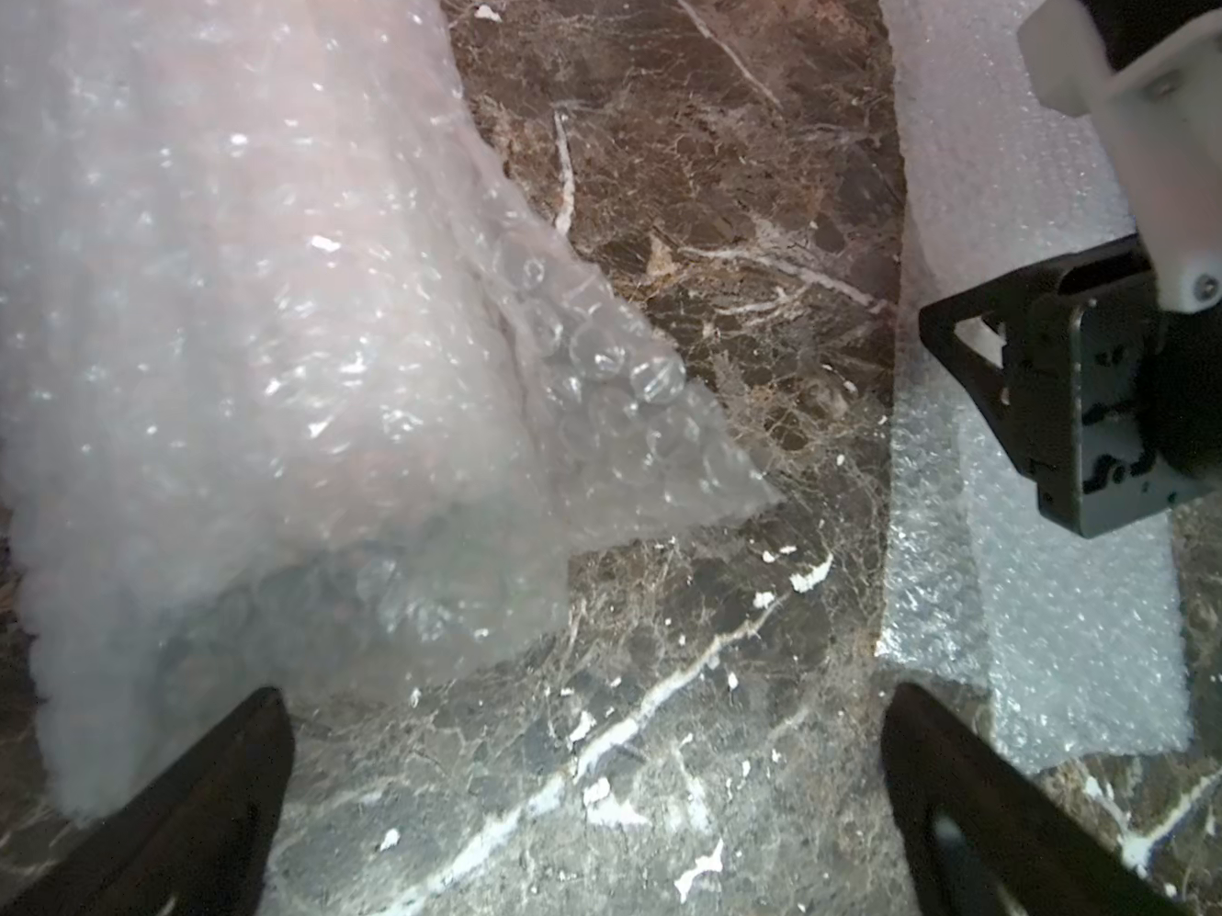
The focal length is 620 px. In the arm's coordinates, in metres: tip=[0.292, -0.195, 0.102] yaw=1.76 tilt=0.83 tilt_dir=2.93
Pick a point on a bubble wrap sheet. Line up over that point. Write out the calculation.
Bubble wrap sheet: at (1031, 611)
Where the gripper would land: (459, 645)
Error right in the picture ≈ 0.242 m
Error up in the picture ≈ 0.002 m
Picture right, in the arm's axes = (cos(yaw), sin(yaw)) = (cos(1.76), sin(1.76)) = (-0.188, 0.982)
Picture up, in the arm's axes = (-sin(yaw), cos(yaw)) = (-0.982, -0.188)
Move = error right × picture right + error up × picture up = 0.242 × (-0.188, 0.982) + 0.002 × (-0.982, -0.188) = (-0.047, 0.237) m
Target = tip + move = (0.292, -0.195) + (-0.047, 0.237) = (0.245, 0.042) m
Distance to move = √((-0.047)² + 0.237²) = 0.242 m
Lined up before moving (within 0.02 m)? 0.242 ≥ 0.02, so no
